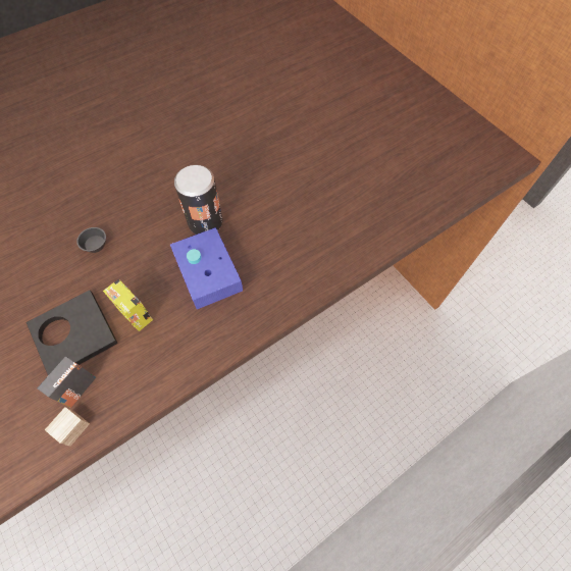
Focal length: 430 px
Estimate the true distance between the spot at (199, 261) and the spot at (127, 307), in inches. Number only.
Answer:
5.6
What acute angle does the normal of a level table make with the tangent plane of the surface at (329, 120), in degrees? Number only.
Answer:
90
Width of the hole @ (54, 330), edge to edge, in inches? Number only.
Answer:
2.0
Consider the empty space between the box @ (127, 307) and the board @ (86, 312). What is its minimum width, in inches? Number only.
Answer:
1.0
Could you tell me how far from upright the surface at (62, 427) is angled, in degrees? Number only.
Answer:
90
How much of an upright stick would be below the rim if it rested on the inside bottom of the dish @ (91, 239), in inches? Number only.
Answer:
0.6
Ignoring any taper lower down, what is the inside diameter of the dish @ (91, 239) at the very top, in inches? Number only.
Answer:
1.8
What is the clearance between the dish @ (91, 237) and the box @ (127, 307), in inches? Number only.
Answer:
4.5
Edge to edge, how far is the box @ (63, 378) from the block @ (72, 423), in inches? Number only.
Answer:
0.3
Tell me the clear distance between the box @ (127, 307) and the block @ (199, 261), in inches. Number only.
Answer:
2.9
